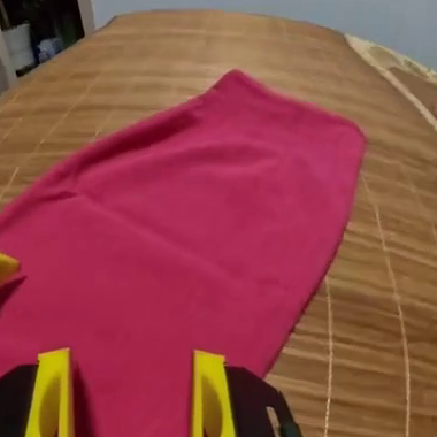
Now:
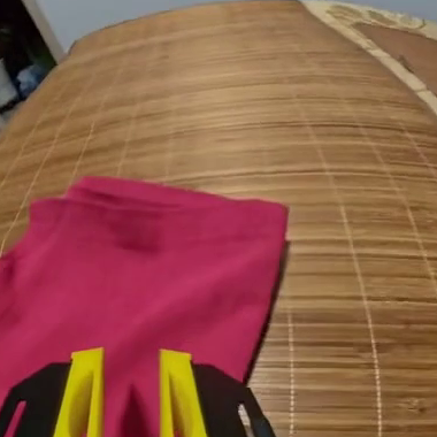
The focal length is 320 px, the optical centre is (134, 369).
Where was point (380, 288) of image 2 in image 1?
[408, 286]
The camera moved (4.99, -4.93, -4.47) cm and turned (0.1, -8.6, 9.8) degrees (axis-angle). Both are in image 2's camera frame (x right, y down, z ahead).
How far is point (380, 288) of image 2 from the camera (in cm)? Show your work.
Match in image 1: (408, 286)
Lens distortion: too large to triangulate
Estimated depth ≈ 23.7 cm
